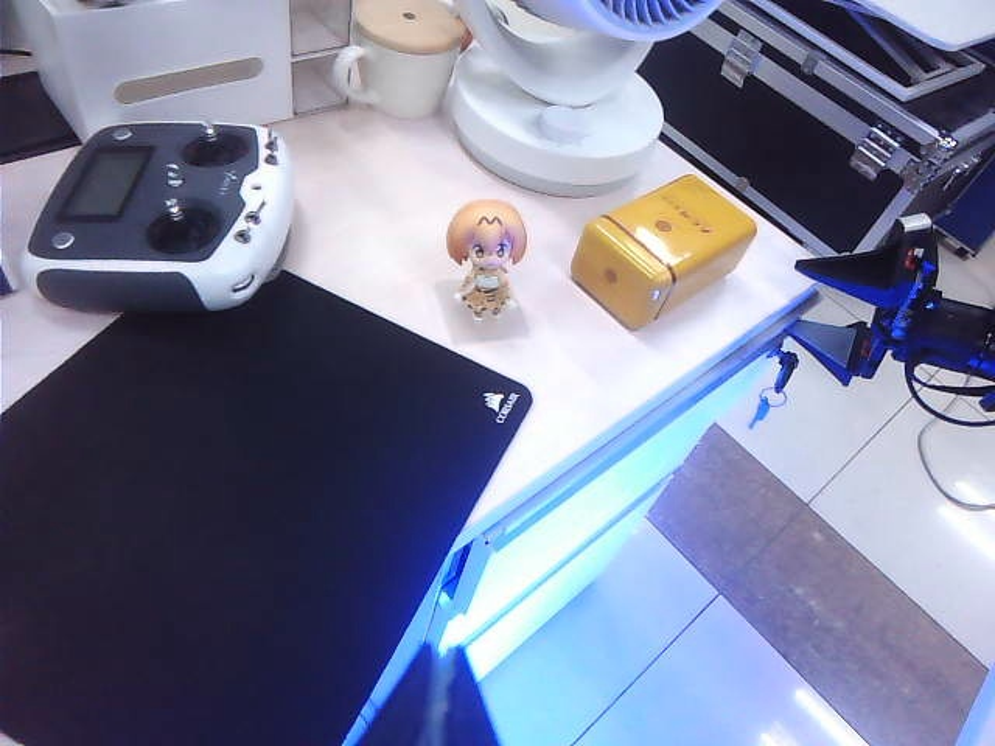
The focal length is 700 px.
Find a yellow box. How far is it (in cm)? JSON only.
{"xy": [647, 255], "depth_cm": 53.5}
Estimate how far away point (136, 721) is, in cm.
33.5
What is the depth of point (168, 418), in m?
0.435
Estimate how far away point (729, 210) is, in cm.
59.4
